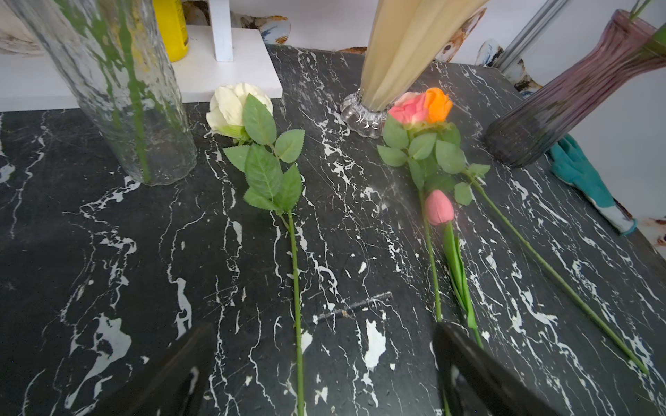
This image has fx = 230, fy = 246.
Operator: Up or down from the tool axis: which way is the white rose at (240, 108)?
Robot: Up.
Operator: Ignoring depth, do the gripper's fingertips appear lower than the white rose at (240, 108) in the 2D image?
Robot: Yes.
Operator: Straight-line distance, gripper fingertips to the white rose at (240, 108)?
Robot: 27.1 cm.
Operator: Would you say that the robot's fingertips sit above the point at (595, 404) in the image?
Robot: Yes.
